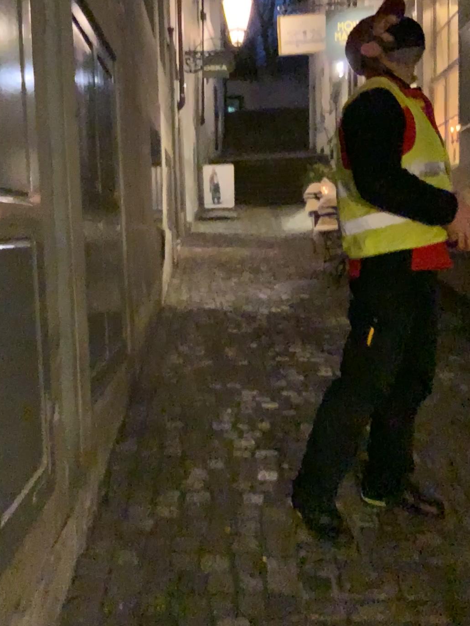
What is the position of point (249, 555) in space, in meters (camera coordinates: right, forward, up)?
(0.04, 2.31, -0.76)

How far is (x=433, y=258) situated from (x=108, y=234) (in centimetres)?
188

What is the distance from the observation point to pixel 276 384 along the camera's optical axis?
158 inches

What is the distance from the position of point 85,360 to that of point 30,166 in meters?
0.90

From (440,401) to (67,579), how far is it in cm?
227

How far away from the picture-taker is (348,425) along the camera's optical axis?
2.50 meters

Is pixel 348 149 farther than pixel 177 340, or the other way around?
pixel 177 340

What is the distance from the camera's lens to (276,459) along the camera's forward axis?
10.0 ft

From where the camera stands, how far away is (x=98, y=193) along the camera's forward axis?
3621 millimetres

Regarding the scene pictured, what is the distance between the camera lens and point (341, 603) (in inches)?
81.5

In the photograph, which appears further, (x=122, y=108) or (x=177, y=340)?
(x=177, y=340)

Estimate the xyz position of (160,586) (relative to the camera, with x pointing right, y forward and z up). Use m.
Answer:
(-0.22, 2.12, -0.79)

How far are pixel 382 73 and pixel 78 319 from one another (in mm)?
1276

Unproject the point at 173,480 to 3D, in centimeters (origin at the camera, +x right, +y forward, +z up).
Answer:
(-24, 284, -65)

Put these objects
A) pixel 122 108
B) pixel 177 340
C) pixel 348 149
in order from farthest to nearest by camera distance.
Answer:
pixel 177 340 > pixel 122 108 > pixel 348 149

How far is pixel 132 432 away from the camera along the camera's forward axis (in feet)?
10.9

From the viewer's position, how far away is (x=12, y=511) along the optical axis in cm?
160

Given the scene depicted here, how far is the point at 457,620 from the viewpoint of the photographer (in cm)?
202

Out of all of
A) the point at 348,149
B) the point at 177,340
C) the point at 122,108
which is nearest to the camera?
the point at 348,149

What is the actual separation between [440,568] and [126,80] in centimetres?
295

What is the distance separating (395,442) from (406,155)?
3.46ft

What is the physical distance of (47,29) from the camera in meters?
2.18
